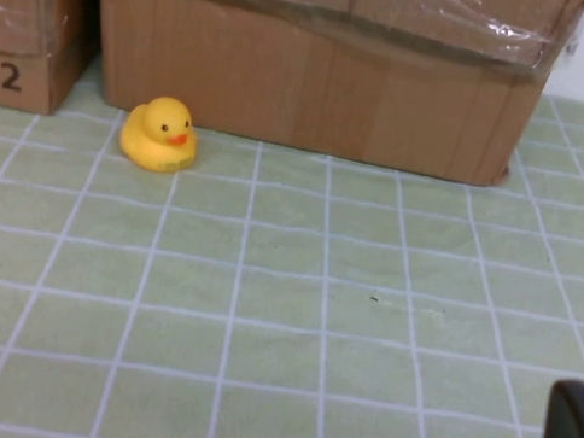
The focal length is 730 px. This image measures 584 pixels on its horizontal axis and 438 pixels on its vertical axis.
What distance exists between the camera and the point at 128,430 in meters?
0.312

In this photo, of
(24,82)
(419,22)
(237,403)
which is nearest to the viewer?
(237,403)

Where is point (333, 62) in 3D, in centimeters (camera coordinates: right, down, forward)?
(2.6, -9.7, 45.7)

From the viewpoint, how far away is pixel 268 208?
448 mm

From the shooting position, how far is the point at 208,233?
0.420m

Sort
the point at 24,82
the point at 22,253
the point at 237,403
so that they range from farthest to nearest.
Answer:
the point at 24,82
the point at 22,253
the point at 237,403

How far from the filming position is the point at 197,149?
1.585 feet

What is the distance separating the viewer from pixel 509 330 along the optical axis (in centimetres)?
40.2

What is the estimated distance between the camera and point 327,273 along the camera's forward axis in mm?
411

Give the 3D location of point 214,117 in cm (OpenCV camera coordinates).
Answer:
(-5.2, -6.8, 49.5)

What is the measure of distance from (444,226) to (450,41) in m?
0.114

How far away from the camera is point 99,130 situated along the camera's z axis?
0.479 metres

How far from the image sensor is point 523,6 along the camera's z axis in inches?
16.34

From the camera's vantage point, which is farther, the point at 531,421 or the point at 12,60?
the point at 12,60

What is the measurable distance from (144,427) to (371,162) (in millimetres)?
258

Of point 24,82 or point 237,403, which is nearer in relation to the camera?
point 237,403

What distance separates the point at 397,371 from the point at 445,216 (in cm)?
14.3

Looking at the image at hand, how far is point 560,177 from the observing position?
53.9 centimetres

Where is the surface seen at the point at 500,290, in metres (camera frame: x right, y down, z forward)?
(0.122, 0.042, 0.427)

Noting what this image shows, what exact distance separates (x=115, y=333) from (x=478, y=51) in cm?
26.1

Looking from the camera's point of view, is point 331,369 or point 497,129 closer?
point 331,369

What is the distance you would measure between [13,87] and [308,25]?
0.188 meters

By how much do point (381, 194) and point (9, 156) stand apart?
0.231m
